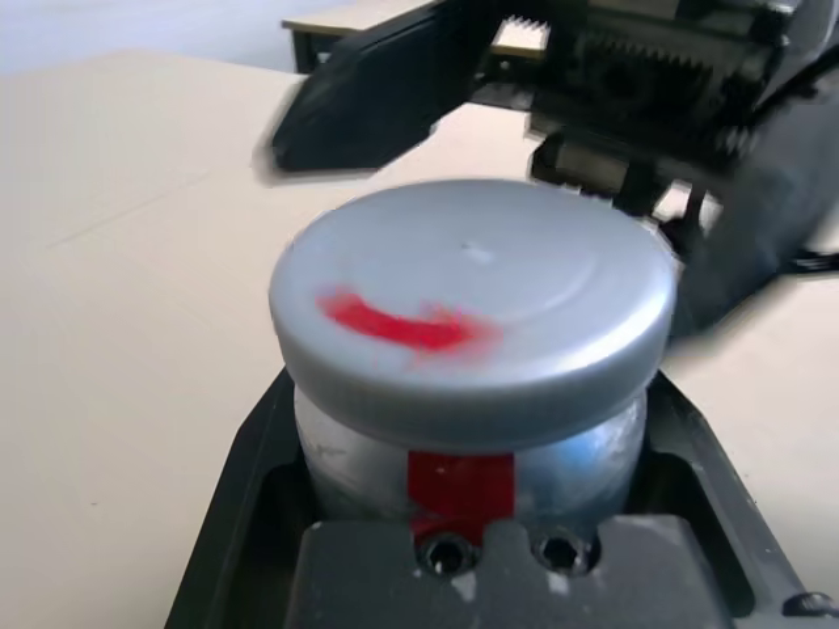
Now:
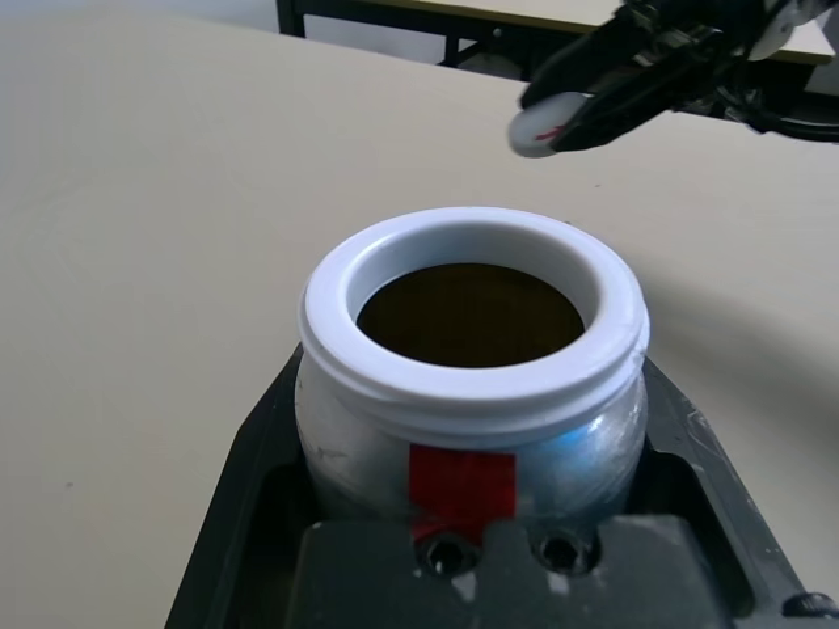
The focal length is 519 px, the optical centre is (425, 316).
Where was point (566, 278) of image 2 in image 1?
moved
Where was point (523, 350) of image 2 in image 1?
moved
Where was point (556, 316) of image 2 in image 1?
moved
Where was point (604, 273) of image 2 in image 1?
moved
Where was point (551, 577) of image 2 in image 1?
on the gripper
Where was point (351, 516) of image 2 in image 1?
on the gripper
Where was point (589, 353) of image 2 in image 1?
moved
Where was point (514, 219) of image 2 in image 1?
moved
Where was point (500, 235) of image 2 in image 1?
moved
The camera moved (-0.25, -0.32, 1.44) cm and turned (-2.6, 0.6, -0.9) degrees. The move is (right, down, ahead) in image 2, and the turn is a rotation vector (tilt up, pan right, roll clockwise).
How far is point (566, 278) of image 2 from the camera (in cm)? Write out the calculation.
Same point in image 1: it moved, so can't triangulate
Estimated depth: about 8.6 cm
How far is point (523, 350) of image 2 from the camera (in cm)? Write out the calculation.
Same point in image 1: it moved, so can't triangulate
Estimated depth: about 9.6 cm
